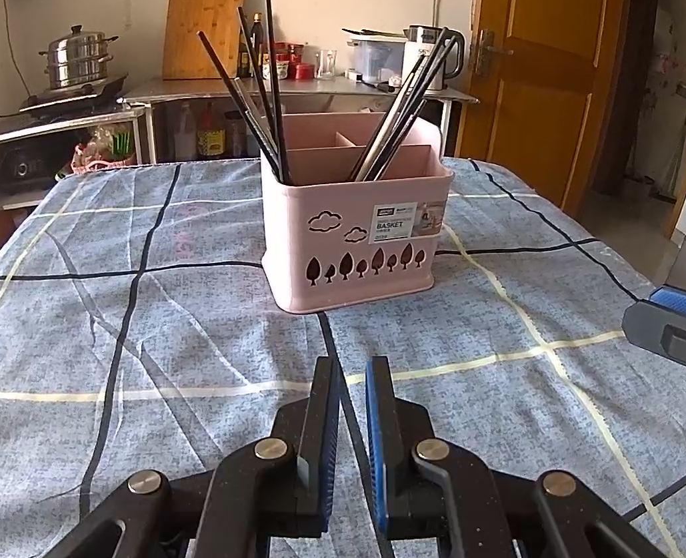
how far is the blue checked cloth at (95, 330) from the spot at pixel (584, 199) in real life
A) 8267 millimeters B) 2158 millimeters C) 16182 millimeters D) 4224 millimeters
B)
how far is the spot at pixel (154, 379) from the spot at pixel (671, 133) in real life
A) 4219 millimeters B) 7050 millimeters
A)
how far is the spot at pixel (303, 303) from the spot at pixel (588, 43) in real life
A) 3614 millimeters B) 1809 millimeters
B)
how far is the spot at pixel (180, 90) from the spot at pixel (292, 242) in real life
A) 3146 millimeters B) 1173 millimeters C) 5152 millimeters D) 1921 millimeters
B)
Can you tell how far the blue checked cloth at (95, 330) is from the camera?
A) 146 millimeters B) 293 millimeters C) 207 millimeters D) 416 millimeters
B)
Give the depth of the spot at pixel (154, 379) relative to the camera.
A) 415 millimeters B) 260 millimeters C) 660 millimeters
B)
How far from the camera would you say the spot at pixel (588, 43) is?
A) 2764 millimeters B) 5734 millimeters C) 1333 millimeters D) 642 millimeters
C)
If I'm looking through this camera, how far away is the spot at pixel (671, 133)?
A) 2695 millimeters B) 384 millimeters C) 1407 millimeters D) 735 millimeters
A)
